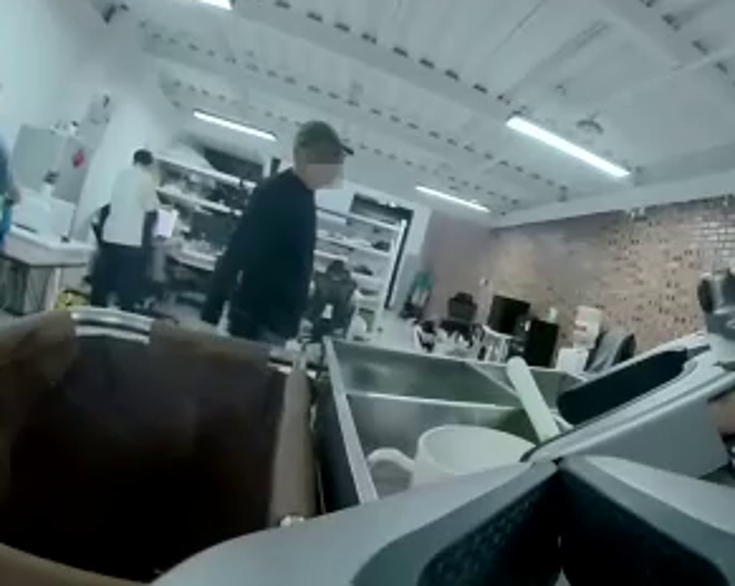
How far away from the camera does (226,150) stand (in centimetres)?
481.5

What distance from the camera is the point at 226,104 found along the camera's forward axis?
478.1 cm

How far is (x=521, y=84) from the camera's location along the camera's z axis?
2.53 metres

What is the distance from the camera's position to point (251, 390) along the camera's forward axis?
1.623 ft

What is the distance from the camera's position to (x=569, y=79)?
218.5 centimetres

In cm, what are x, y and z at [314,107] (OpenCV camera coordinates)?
(-68.3, -198.4, 413.4)

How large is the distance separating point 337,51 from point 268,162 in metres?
2.23

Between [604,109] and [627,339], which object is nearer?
[627,339]

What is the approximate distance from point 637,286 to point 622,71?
1904mm

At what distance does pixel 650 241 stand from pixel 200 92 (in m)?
5.54

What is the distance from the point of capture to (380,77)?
3260 millimetres

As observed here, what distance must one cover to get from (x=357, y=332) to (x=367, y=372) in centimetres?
434.4

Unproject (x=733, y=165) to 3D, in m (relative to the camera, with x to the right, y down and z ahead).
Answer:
(2.733, -0.991, 1.895)

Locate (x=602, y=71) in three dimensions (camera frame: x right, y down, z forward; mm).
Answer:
(1439, -1501, 1931)

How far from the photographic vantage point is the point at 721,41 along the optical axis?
1.16 m

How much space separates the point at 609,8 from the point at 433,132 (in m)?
2.87

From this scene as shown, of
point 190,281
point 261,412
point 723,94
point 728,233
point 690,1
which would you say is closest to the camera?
point 261,412

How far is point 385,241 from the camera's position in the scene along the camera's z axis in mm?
4556

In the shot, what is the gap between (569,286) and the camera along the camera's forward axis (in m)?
3.66

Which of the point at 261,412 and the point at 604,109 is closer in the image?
the point at 261,412

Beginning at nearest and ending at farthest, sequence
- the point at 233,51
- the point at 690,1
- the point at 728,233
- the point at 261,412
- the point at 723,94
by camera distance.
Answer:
the point at 261,412 → the point at 690,1 → the point at 723,94 → the point at 728,233 → the point at 233,51

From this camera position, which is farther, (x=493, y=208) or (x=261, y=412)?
(x=493, y=208)

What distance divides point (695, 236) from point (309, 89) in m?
4.18
